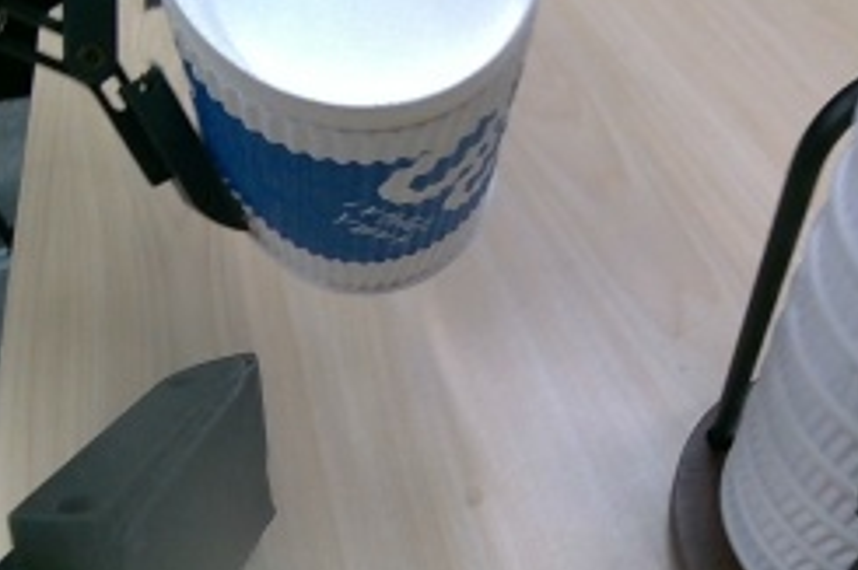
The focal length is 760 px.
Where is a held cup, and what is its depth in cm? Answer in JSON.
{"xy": [355, 106], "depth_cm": 11.8}
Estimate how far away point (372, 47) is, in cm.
12.0
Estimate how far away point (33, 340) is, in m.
0.290
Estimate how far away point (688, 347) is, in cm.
26.6
